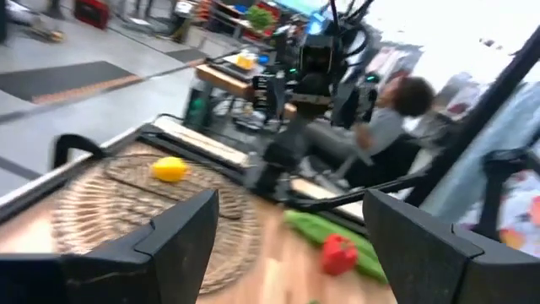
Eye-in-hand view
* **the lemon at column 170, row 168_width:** 0.07 meters
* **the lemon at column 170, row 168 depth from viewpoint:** 0.61 meters
